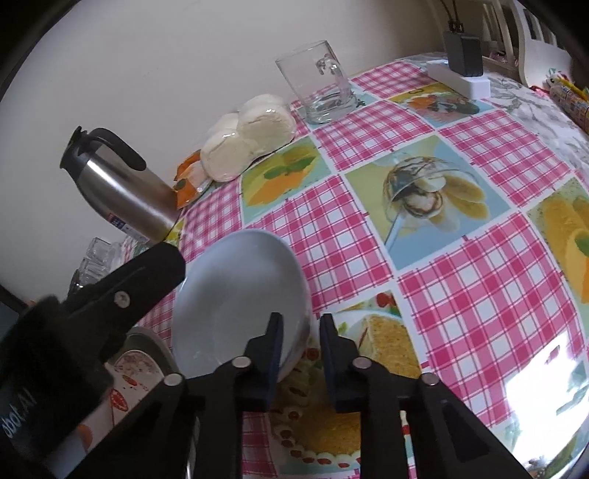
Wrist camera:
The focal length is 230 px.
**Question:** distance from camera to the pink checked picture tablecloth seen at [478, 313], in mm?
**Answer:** Its depth is about 106 mm.

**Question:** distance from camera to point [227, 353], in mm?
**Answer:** Its depth is about 156 mm.

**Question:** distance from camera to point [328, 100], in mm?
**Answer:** Its depth is about 259 mm.

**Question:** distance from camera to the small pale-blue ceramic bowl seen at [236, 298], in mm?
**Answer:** Its depth is about 172 mm.

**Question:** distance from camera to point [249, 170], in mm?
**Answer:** Its depth is about 313 mm.

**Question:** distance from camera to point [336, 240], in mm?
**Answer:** Its depth is about 183 mm.

